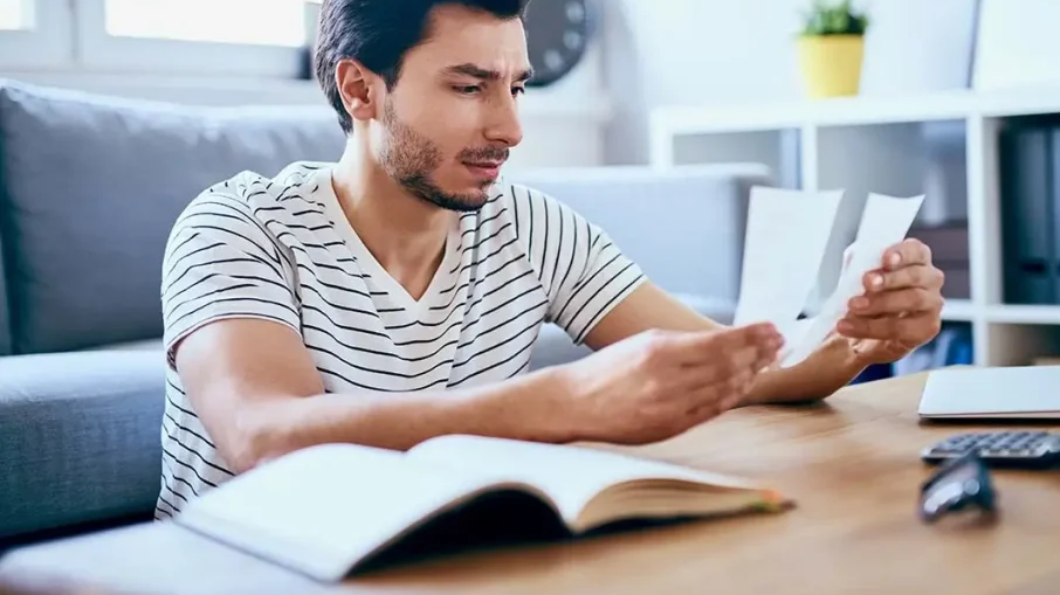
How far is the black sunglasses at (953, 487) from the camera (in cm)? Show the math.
Edges: (919, 493), (996, 493)
Real size ≈ 4.7 cm
Apparent size = 996 - 919 = 77 px
Focal length ≈ 1330 px
Depth = focal length · real size / apparent size = 1330 · 4.7 / 77 = 81.2 cm
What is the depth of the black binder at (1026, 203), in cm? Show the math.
Edges: (1026, 126), (1028, 303)
Real size ≈ 32.9 cm
Apparent size = √((1028 - 1026)² + (303 - 126)²) = 177 px
Depth = focal length · real size / apparent size = 1330 · 32.9 / 177 = 247.2 cm
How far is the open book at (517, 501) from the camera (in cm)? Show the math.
Edges: (178, 520), (784, 497)
Real size ≈ 35.7 cm
Apparent size = √((784 - 178)² + (520 - 497)²) = 606 px
Depth = focal length · real size / apparent size = 1330 · 35.7 / 606 = 78.4 cm
